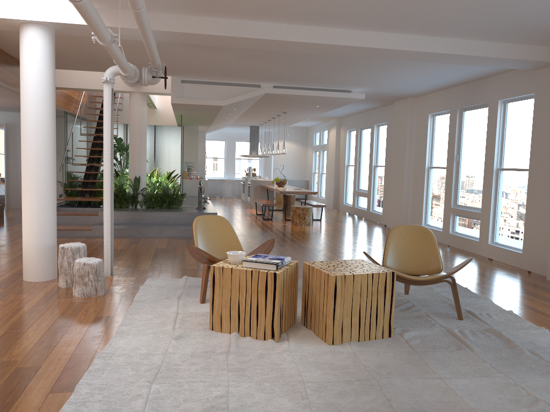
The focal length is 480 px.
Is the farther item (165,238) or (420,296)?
(165,238)

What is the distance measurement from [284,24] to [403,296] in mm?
3104

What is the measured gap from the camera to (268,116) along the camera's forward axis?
12228 mm

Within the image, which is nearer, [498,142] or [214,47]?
[214,47]

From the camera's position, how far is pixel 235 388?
2722 mm

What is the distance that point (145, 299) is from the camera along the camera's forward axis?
442cm

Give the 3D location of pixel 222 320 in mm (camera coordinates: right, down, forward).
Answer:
(-395, 866, 3597)

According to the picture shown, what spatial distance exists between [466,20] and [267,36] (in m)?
2.03

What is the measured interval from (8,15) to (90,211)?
4.74 meters

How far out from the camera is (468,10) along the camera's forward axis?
450 centimetres

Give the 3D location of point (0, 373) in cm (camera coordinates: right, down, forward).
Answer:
(-164, 100, 285)

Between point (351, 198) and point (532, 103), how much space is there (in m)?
7.16

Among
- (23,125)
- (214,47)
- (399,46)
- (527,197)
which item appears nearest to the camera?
(23,125)

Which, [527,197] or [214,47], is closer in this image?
[214,47]

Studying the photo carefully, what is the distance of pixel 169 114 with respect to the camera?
1322 centimetres

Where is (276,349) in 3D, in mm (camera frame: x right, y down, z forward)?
(13, 1006, 3334)

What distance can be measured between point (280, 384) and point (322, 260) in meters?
3.82

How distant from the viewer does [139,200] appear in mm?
8981

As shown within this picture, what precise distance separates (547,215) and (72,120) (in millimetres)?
9526

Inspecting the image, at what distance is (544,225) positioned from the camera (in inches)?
237

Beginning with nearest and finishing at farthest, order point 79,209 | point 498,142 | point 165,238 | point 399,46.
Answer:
1. point 399,46
2. point 498,142
3. point 165,238
4. point 79,209

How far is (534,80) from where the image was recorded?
624cm

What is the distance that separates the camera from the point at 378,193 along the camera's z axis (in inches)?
452
